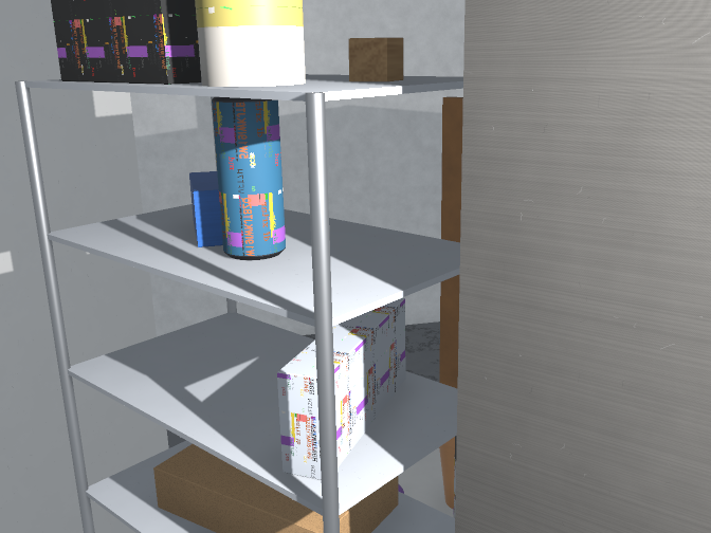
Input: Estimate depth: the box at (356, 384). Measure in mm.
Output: Around 586 mm.
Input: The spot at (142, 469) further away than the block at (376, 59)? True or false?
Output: True.
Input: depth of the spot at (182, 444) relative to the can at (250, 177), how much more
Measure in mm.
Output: Around 300 mm.
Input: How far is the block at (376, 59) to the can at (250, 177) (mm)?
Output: Around 137 mm.
